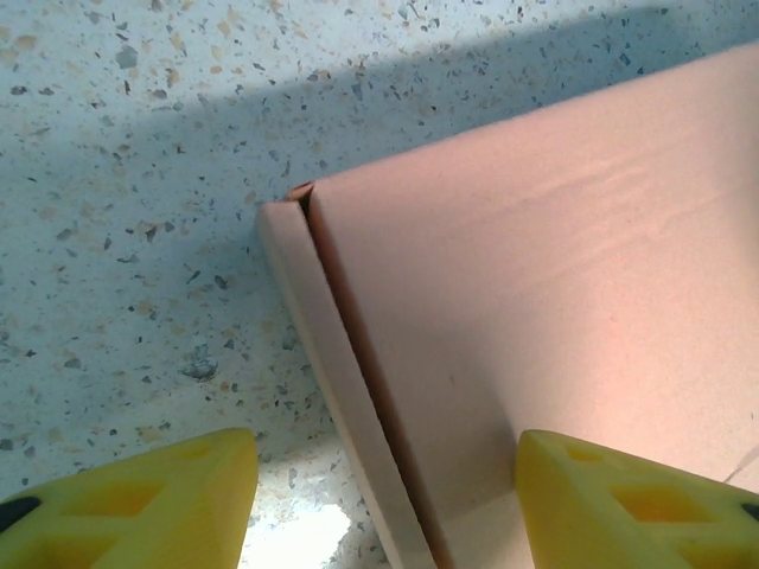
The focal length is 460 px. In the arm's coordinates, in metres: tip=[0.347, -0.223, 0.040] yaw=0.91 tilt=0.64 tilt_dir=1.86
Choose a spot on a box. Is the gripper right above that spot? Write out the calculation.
Box: at (543, 269)
Going straight down, the gripper lands at: (385, 453)
Gap right in the image ≈ 0.033 m
Gap up in the image ≈ 0.037 m
Image right, in the arm's axes = (cos(yaw), sin(yaw)) = (cos(0.91), sin(0.91)) = (0.614, 0.790)
Image up, in the arm's axes = (-sin(yaw), cos(yaw)) = (-0.790, 0.614)
Move = gap right · image right + gap up · image up = 0.033 · (0.614, 0.790) + 0.037 · (-0.790, 0.614) = (-0.009, 0.049) m
New position = tip + move = (0.347, -0.223) + (-0.009, 0.049) = (0.338, -0.174) m
Distance to move = √((-0.009)² + 0.049²) = 0.050 m
Lined up (within 0.02 m)? 0.050 ≥ 0.02, so no
